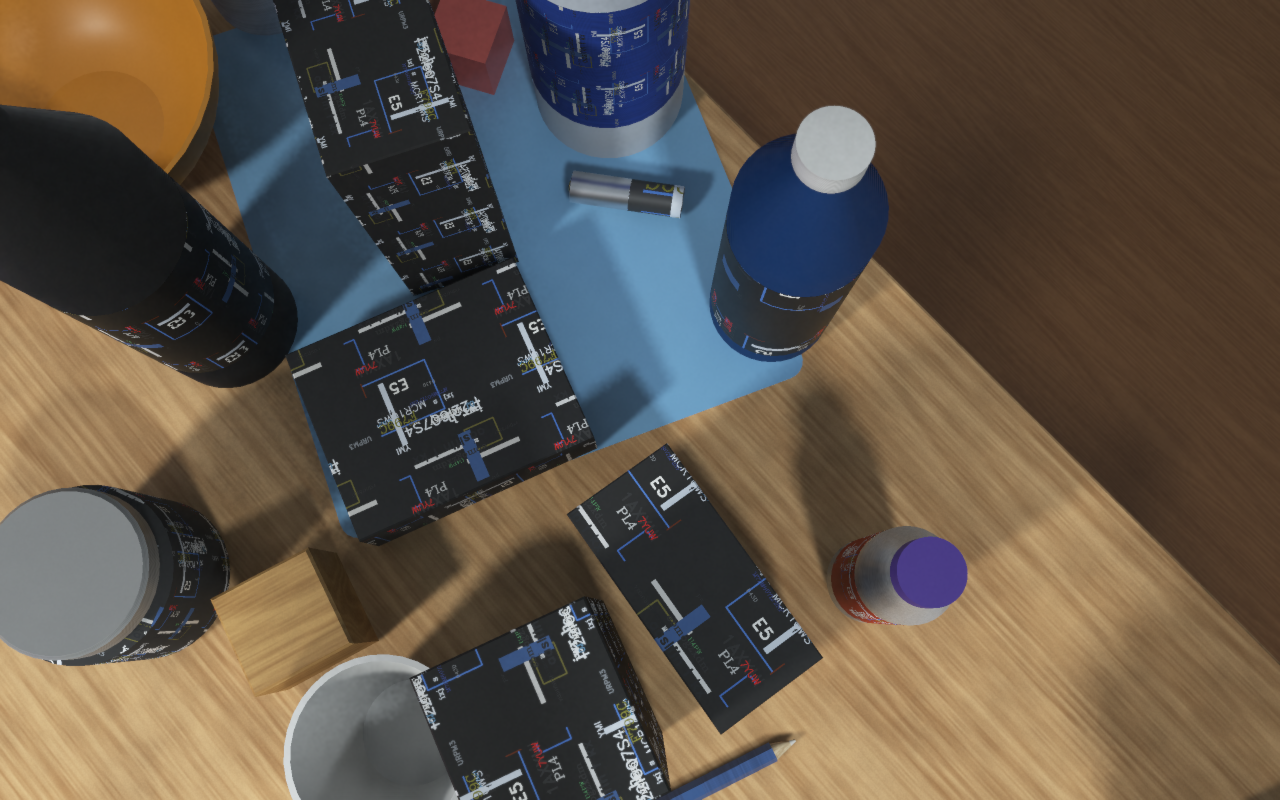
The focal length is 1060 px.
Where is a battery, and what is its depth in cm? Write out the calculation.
Location: (626, 194)
Edges: (569, 186), (682, 202)
Span in the image = sqrt((682 - 569)**2 + (202 - 186)**2) = 114 px
Actual span ~ 6.5 cm
Depth = focal length * actual span / span in the image = 1060 * 6.5 / 114 = 60.4 cm
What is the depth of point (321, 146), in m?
0.44
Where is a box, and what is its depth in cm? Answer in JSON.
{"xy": [546, 714], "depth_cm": 38.3}
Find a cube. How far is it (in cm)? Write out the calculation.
Location: (294, 621)
Edges: (234, 650), (354, 590)
Span in the image = sqrt((354 - 234)**2 + (650 - 590)**2) = 134 px
Actual span ~ 6.5 cm
Depth = focal length * actual span / span in the image = 1060 * 6.5 / 134 = 51.4 cm
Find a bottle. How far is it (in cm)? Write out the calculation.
Location: (797, 235)
Edges: (732, 190), (861, 273)
Span in the image = sqrt((861 - 732)**2 + (273 - 190)**2) = 153 px
Actual span ~ 6.6 cm
Depth = focal length * actual span / span in the image = 1060 * 6.6 / 153 = 45.7 cm
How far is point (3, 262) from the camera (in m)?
0.40
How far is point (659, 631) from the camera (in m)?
0.50
